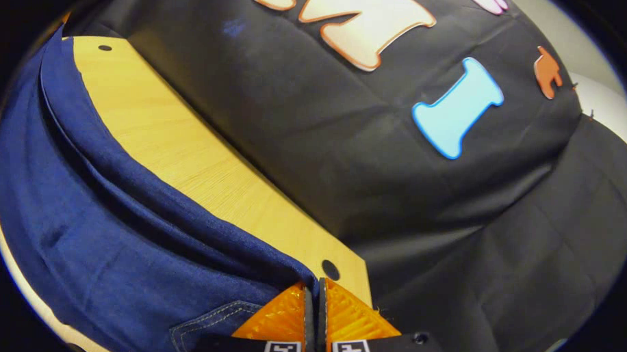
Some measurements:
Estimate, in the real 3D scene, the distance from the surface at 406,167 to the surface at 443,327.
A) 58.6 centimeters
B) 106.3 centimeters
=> A
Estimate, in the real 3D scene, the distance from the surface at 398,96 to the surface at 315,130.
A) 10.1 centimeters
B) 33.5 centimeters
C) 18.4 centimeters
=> C
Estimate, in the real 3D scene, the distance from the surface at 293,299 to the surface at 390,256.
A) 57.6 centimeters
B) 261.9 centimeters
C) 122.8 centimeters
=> A
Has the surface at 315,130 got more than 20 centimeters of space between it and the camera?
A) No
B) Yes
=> B
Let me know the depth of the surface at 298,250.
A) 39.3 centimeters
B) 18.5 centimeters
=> A
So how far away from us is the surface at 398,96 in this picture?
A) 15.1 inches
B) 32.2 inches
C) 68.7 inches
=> A
